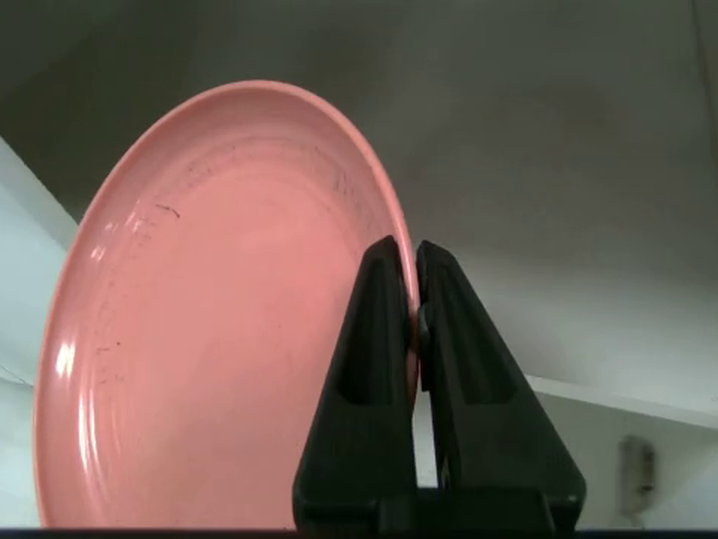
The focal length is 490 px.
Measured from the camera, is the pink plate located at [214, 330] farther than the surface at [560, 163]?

No.

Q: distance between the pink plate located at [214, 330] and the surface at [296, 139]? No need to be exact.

3 inches.

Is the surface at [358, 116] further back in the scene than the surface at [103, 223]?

Yes.

